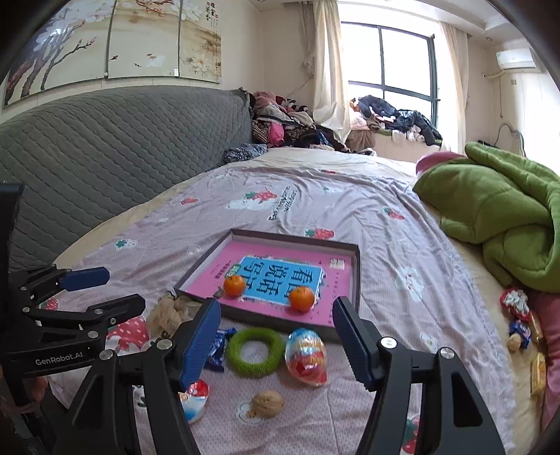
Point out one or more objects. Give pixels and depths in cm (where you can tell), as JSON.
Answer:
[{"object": "fuzzy green ring", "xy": [254, 351]}, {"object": "brown walnut", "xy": [268, 403], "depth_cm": 18.6}, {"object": "foil-wrapped chocolate egg", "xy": [306, 355], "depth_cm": 21.5}]

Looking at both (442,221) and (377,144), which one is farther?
(377,144)

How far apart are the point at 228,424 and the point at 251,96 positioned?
2219mm

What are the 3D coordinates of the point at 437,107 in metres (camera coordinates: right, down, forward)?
(2.472, -2.134, 2.114)

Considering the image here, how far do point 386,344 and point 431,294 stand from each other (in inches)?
14.04

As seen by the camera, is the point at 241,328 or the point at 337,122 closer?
the point at 241,328

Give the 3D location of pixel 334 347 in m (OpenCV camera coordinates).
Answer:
(0.078, 0.142, 0.268)

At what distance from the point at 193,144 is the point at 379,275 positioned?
46.34 inches

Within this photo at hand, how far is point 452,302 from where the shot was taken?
0.292 m

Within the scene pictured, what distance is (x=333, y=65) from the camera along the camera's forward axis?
5.878 feet

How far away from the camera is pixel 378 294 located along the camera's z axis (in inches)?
13.63

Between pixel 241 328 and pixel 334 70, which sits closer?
pixel 241 328

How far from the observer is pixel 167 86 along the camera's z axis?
34.33 inches

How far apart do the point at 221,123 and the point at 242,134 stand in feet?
0.934

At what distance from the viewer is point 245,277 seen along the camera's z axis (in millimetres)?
403

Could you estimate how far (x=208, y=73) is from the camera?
1.299m

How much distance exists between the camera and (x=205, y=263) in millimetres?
422

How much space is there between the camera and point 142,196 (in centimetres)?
80.6
